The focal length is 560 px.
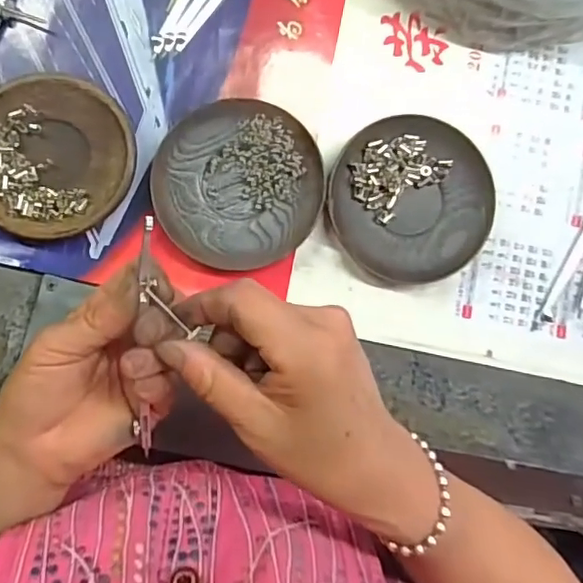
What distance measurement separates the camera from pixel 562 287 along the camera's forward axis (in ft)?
1.421

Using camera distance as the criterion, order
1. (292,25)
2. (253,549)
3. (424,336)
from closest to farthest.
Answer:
1. (253,549)
2. (292,25)
3. (424,336)

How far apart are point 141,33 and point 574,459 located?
1.420ft

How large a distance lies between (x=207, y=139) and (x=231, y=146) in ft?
0.058

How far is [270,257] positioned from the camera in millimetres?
395

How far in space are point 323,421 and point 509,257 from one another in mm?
242

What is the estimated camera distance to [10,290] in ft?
1.232

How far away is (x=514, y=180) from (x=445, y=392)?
0.161m

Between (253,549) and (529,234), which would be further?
(529,234)

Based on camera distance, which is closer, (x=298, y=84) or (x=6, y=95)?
(x=6, y=95)

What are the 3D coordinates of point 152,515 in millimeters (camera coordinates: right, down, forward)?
(-75, 114, 322)

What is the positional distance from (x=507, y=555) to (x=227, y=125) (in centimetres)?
30.5

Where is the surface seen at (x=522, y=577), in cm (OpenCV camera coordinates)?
(12.4, 15.0, 36.2)

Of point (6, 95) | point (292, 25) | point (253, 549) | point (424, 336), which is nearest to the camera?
point (253, 549)

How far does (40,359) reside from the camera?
0.911 feet

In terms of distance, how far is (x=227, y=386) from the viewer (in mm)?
263

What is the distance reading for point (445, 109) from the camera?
41.2 centimetres

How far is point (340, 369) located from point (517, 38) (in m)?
0.300

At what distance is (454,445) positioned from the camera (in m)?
0.434

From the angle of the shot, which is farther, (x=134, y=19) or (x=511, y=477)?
(x=511, y=477)

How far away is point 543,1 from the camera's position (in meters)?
0.356

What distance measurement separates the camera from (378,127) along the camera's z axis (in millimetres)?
393

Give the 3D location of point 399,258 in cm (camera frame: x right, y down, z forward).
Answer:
(7.5, -2.7, 40.9)
